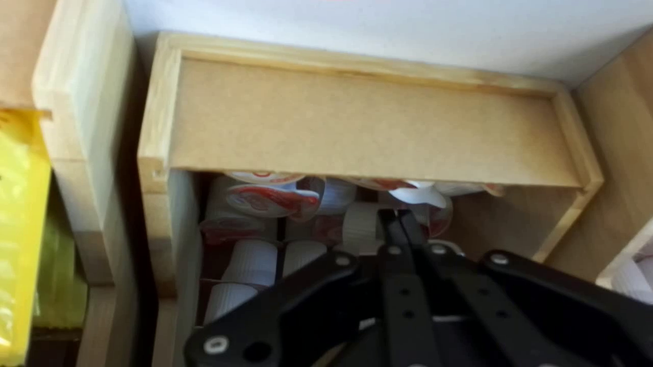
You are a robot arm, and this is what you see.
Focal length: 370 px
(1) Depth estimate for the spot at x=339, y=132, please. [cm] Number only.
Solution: 13.0
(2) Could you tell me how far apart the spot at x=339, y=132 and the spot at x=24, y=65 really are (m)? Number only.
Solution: 0.086
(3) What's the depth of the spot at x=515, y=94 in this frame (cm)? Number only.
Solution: 15.8
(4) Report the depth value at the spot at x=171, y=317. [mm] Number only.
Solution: 145
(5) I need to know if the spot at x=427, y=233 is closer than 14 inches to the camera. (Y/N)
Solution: Y
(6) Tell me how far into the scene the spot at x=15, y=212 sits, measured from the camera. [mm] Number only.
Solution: 87
